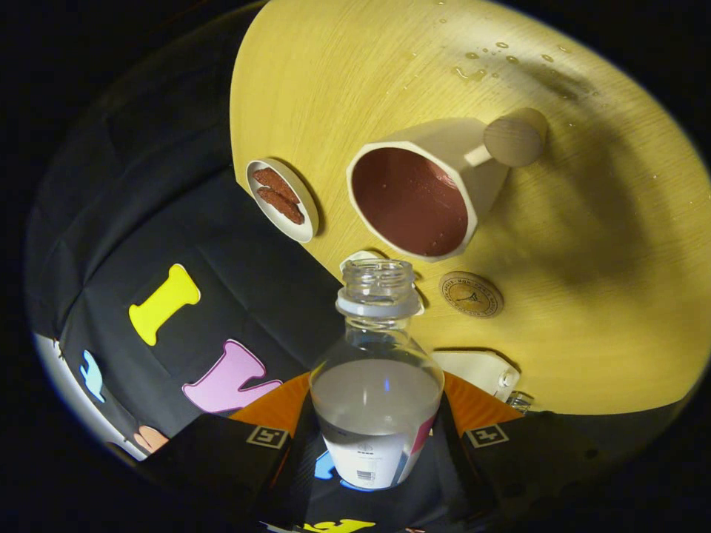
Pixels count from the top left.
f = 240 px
Is point (357, 114) further away from the camera than the small white dish at (283, 200)?
Answer: No
What's the camera depth reading for the small round cork coaster at (470, 295) (centimetres)? Answer in a sentence.
Answer: Looking through the camera, the small round cork coaster at (470, 295) is about 27.4cm away.
Which has more distance from the camera: point (322, 106) or point (369, 338)? Answer in a sentence.
Answer: Of point (369, 338) and point (322, 106), the one with the larger depth is point (322, 106).
the depth at point (365, 122) (centimetres)? Answer in a sentence.
Answer: In camera coordinates, point (365, 122) has a depth of 19.4cm.
In this image, which is closer: point (290, 368) or point (406, 414)? Answer in a sentence.
Answer: When point (290, 368) and point (406, 414) are compared by distance to the camera, the closer is point (406, 414).
Distance of the small round cork coaster at (470, 295) relative to point (176, 251) (centimetres)? Answer in a sentence.
Answer: Between point (176, 251) and the small round cork coaster at (470, 295), the distance is 82.6cm.
Could you estimate how far point (176, 251) is from the camera (centimetres)? Answer in a sentence.
Answer: The scene depth at point (176, 251) is 63.9cm.
